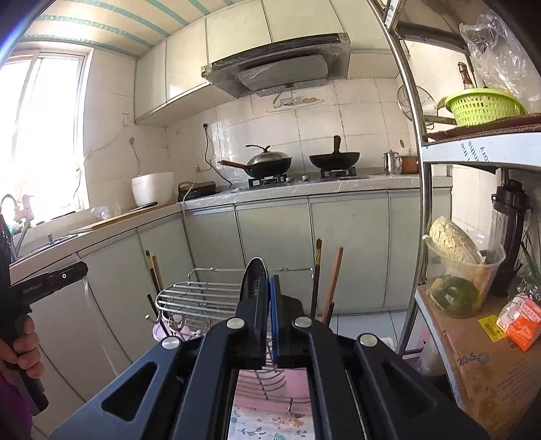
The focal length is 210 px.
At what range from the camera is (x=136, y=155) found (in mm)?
1408

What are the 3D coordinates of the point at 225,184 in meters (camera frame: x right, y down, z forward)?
(-0.369, -0.383, 1.705)

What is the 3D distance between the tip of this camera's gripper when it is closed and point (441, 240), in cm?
49.4

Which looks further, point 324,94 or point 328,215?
point 324,94

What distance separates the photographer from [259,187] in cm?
117.8

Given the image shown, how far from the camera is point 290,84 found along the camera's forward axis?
1.294 meters

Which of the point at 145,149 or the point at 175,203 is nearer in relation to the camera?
the point at 175,203

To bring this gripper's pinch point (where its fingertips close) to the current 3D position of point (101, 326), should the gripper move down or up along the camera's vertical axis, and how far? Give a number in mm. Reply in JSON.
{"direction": "down", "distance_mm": 379}

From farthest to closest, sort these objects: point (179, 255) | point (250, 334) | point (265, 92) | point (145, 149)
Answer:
point (145, 149) → point (265, 92) → point (179, 255) → point (250, 334)

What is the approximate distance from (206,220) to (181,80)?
1.076 meters

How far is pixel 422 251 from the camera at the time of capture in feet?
1.536

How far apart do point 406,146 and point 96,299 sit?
1865mm

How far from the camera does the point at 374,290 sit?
3.342ft

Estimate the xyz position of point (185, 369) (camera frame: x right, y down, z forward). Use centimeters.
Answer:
(-3.2, 5.4, 6.3)

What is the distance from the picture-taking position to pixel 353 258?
100.2 centimetres

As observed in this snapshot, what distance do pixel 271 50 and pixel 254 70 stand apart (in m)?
0.247

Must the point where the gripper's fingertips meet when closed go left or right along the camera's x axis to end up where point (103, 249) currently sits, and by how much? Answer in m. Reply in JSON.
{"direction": "left", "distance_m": 0.718}

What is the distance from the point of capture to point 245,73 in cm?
107.3

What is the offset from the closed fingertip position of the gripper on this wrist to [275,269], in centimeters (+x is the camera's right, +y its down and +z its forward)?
(3.6, 18.3, 102.2)

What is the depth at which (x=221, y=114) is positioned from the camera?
1.539 m

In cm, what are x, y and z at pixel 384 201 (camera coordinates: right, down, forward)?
(54.9, -13.7, 87.8)

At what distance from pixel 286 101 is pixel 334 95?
374mm

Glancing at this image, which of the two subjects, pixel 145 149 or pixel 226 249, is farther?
pixel 145 149

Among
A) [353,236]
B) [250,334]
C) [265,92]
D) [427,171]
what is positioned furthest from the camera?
[265,92]

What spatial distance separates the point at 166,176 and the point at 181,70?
837 millimetres

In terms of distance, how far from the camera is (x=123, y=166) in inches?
50.65

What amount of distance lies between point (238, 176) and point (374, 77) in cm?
137.4
